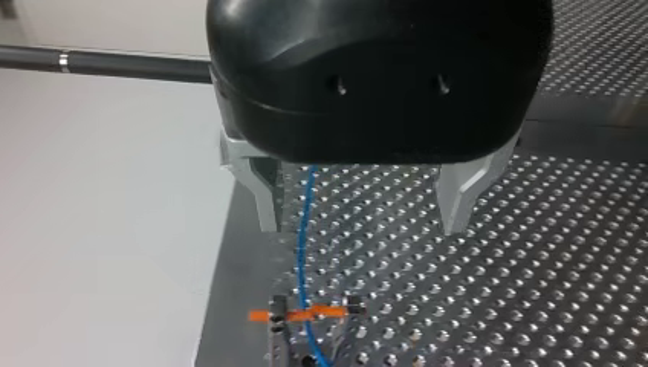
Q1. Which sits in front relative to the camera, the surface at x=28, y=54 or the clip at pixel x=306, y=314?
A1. clip at pixel x=306, y=314

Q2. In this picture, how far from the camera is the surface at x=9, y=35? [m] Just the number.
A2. 1.783

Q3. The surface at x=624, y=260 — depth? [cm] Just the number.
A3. 40.2

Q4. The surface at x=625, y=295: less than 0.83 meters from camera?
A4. Yes

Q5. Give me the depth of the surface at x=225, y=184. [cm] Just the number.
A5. 44.8

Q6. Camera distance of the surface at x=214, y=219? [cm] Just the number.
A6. 40.8

